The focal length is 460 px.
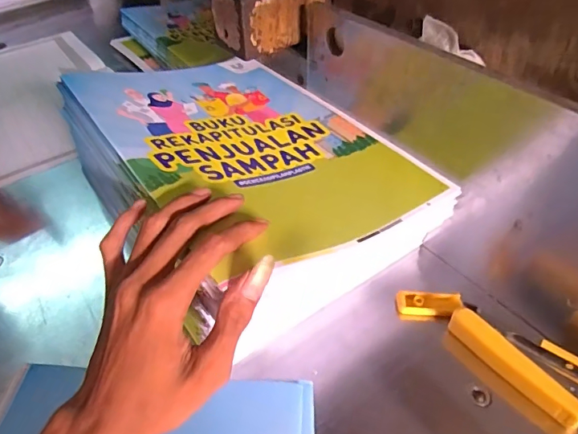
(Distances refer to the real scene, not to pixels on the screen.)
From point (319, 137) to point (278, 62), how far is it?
0.174 metres

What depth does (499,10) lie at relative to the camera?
33.6 cm

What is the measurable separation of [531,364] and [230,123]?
31.2cm

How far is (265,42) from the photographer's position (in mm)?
445

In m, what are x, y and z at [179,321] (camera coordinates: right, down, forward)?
(-0.060, 0.058, 0.247)

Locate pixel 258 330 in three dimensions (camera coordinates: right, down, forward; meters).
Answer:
(-0.025, 0.091, 0.366)

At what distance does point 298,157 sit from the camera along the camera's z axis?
0.403 metres

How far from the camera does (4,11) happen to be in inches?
37.66

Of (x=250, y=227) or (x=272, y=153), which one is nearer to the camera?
(x=250, y=227)

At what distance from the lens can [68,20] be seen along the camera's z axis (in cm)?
105.7

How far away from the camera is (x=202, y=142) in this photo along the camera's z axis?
0.393 m

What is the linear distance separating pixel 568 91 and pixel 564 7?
5.3cm

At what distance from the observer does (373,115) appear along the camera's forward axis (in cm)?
43.3

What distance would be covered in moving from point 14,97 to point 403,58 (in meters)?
0.635

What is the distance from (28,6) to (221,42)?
78.2cm

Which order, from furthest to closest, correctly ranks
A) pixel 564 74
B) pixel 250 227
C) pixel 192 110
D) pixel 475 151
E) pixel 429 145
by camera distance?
pixel 192 110 > pixel 429 145 > pixel 475 151 > pixel 564 74 > pixel 250 227

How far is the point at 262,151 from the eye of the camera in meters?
0.402

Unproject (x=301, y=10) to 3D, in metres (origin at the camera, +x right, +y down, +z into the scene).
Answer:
(0.012, -0.202, 0.449)

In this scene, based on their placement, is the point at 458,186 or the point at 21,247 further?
the point at 21,247

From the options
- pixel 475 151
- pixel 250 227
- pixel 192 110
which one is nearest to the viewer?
pixel 250 227

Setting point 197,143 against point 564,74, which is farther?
point 197,143

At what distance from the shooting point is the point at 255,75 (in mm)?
516

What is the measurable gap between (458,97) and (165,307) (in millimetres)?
252
